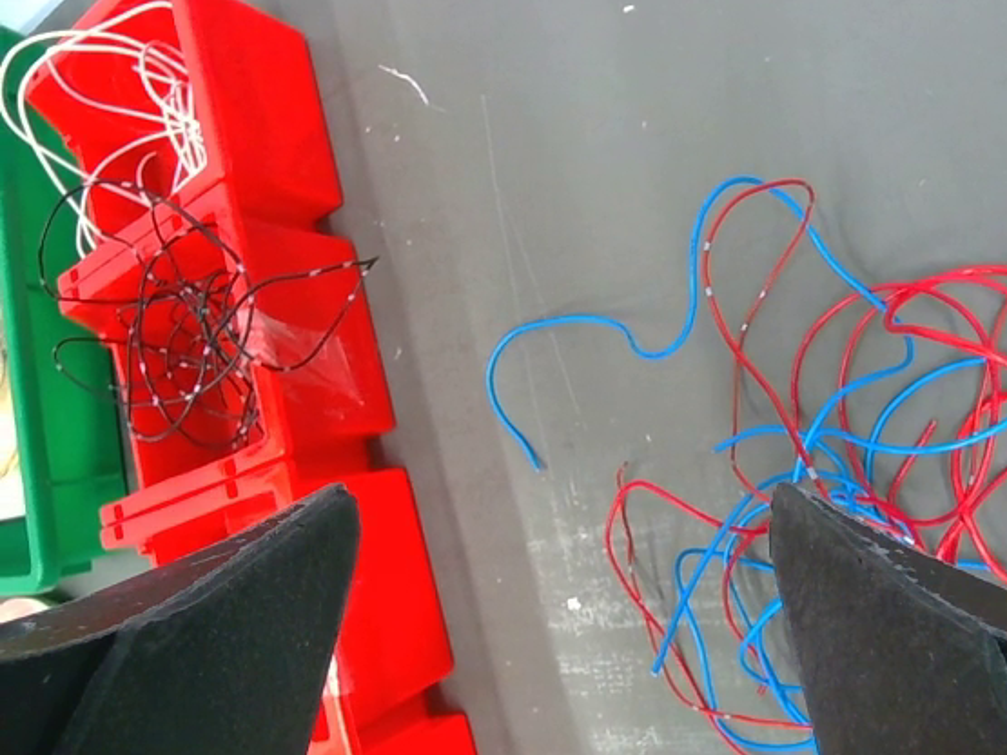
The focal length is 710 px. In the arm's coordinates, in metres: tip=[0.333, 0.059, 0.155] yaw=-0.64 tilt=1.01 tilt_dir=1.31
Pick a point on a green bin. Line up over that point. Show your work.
Green bin: pixel (66, 423)
Going straight down, the gripper lands at: (750, 466)
Error right in the image ≈ -0.417 m
Error up in the image ≈ 0.014 m
Image right, in the arm's axes = (cos(yaw), sin(yaw)) = (cos(-0.64), sin(-0.64)) = (0.802, -0.597)
Image up, in the arm's axes = (-sin(yaw), cos(yaw)) = (0.597, 0.802)
Move = error right * image right + error up * image up = -0.417 * (0.802, -0.597) + 0.014 * (0.597, 0.802) = (-0.326, 0.260) m
Target = tip + move = (0.333, 0.059) + (-0.326, 0.260) = (0.007, 0.319) m
Length of the move = sqrt((-0.326)^2 + 0.260^2) = 0.417 m
Lined up to begin with (within 0.02 m)? 0.417 >= 0.02, so no
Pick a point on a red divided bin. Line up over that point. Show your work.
Red divided bin: pixel (247, 60)
Going straight down, the gripper lands at: (750, 466)
Error right in the image ≈ -0.227 m
Error up in the image ≈ 0.190 m
Image right, in the arm's axes = (cos(yaw), sin(yaw)) = (cos(-0.64), sin(-0.64)) = (0.802, -0.597)
Image up, in the arm's axes = (-sin(yaw), cos(yaw)) = (0.597, 0.802)
Move = error right * image right + error up * image up = -0.227 * (0.802, -0.597) + 0.190 * (0.597, 0.802) = (-0.069, 0.288) m
Target = tip + move = (0.333, 0.059) + (-0.069, 0.288) = (0.264, 0.347) m
Length of the move = sqrt((-0.069)^2 + 0.288^2) = 0.296 m
Lined up to begin with (within 0.02 m)? 0.296 >= 0.02, so no
